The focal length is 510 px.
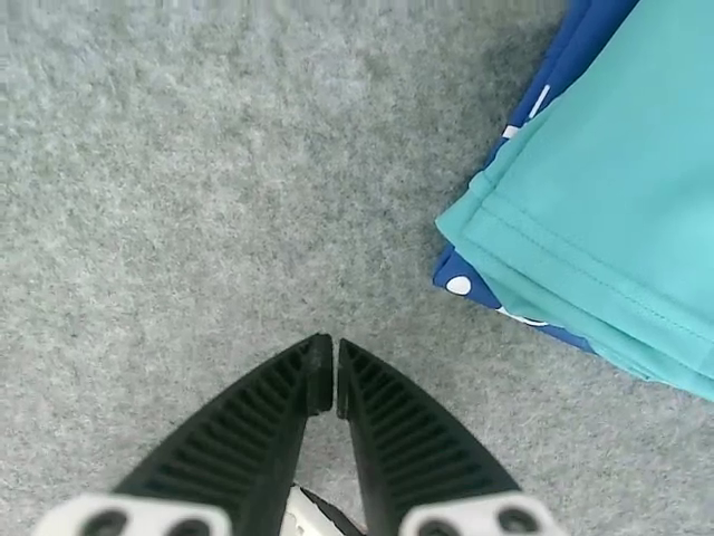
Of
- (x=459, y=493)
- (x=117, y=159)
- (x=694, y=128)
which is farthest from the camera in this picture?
(x=117, y=159)

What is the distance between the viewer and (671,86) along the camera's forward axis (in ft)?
0.549

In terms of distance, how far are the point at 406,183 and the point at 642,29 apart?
3.79 inches

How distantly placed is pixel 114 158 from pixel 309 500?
0.646 ft

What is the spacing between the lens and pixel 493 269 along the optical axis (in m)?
0.185

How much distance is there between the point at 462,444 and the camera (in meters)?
0.092

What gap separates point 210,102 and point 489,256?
0.124 metres

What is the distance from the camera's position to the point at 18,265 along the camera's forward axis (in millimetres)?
230

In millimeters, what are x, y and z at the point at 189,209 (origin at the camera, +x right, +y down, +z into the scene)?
(-71, -23, 219)

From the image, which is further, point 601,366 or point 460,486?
point 601,366

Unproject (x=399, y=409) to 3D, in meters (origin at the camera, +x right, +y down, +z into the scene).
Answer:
(0.010, 0.030, 0.104)

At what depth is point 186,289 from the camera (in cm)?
23.3

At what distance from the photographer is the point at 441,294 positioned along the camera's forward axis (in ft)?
0.762

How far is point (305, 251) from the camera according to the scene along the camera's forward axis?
0.225 meters

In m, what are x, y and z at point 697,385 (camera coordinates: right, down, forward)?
(0.129, 0.046, 0.190)

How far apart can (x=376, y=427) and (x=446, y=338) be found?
14.6cm

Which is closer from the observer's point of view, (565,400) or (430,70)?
(430,70)

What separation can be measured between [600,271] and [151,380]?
0.208m

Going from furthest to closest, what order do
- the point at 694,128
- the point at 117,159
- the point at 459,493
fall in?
the point at 117,159
the point at 694,128
the point at 459,493

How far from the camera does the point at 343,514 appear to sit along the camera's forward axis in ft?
0.938

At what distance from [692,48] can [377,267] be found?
5.43 inches

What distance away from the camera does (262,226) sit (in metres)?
0.221
